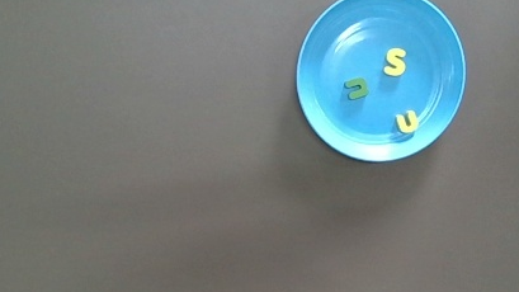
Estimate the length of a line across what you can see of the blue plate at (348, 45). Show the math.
Physical size ≈ 19.5 cm
Edges: (297, 74), (465, 74)
Size in the image = 465 - 297 = 168 px
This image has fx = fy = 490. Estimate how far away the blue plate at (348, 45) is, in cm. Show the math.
Distance = focal length × physical size / size in the image = 490 × 19.5 / 168 = 56.9 cm
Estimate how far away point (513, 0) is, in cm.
58.4
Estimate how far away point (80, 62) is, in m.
0.56
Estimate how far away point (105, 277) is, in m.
0.60
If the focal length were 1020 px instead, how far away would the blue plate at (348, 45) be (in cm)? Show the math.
Distance = focal length × physical size / size in the image = 1020 × 19.5 / 168 = 118.4 cm
